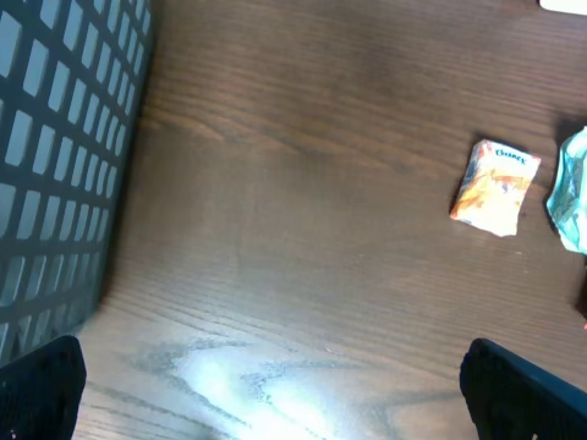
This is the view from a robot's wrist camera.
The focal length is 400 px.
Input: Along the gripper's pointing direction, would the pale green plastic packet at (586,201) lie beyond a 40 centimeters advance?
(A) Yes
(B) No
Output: B
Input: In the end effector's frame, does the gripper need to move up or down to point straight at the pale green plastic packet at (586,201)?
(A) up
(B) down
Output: B
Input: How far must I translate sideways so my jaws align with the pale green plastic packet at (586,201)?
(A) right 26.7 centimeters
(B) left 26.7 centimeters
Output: A
